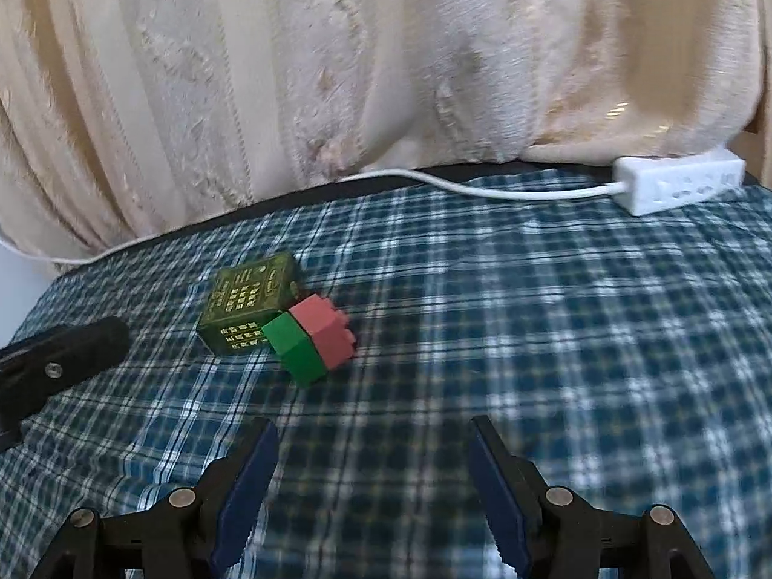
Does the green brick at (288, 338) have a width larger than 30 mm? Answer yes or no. No.
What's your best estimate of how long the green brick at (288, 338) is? About 44 mm.
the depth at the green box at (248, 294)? About 244 mm.
